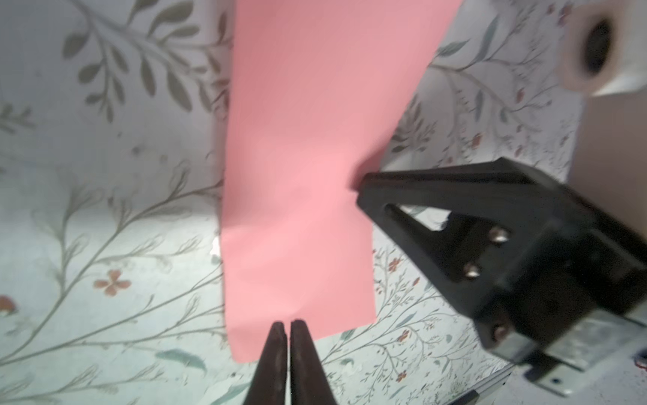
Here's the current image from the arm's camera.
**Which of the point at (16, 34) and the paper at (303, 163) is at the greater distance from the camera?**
the paper at (303, 163)

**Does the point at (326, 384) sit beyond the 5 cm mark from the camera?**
yes

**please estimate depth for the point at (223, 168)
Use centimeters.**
10.6 cm

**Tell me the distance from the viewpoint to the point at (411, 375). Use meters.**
0.335 m

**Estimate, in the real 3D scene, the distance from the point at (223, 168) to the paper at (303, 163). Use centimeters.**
3.9 cm

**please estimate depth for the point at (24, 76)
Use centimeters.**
6.1 cm

